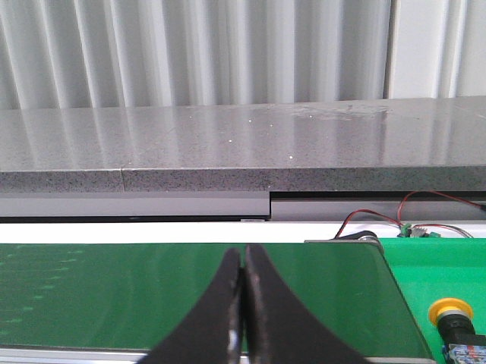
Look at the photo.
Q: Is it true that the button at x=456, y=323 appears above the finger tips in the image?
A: no
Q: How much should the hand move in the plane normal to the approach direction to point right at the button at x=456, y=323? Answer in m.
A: right 0.185 metres and down 0.169 metres
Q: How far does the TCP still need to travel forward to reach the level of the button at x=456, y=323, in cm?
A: 16.7 centimetres
